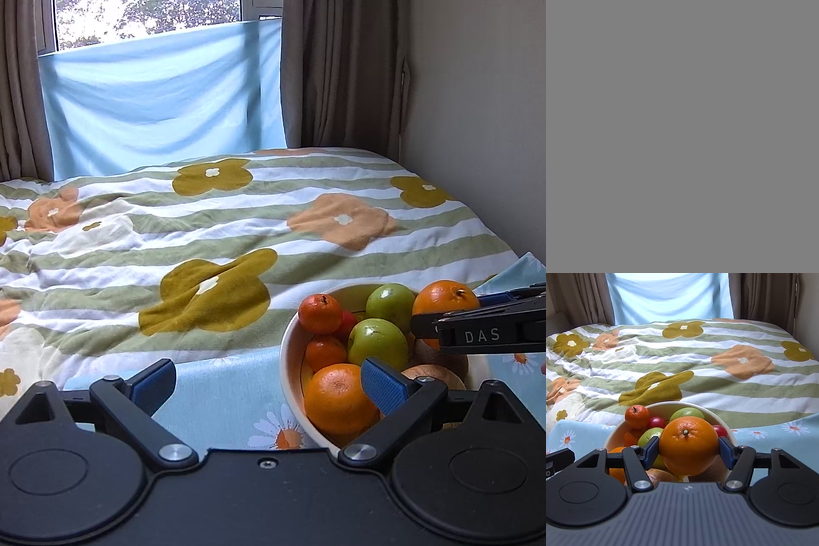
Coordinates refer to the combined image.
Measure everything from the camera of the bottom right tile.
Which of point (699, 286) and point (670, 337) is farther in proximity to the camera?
point (699, 286)

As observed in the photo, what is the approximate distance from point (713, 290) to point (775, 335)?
0.683 m

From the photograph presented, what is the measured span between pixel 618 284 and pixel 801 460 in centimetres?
167.4

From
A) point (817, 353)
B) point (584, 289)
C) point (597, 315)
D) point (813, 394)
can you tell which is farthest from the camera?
point (597, 315)

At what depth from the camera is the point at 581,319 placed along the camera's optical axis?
1098mm

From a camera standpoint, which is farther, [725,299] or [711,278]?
[725,299]

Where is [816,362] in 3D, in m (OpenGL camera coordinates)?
(0.676, 0.231, -0.544)

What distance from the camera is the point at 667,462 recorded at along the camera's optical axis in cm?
12.5

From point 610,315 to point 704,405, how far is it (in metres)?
1.384

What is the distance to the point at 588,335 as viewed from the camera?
3.428 ft

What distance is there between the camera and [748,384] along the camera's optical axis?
0.552 m

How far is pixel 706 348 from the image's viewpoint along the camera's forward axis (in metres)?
0.748

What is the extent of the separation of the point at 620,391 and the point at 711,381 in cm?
38.7

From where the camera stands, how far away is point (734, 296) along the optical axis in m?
0.963

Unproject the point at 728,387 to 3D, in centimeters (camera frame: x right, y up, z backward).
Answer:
(17.1, 7.9, -55.6)

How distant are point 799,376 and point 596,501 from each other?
29.11 inches

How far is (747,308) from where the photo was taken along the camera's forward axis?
1025 millimetres

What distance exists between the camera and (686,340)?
2.651 ft

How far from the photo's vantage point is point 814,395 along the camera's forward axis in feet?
1.431

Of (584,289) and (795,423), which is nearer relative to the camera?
(795,423)

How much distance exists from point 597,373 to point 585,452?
642 millimetres

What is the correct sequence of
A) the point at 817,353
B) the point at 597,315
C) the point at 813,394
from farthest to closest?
the point at 597,315
the point at 817,353
the point at 813,394

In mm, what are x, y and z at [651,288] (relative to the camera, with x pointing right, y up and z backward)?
(-286, 1063, -1053)
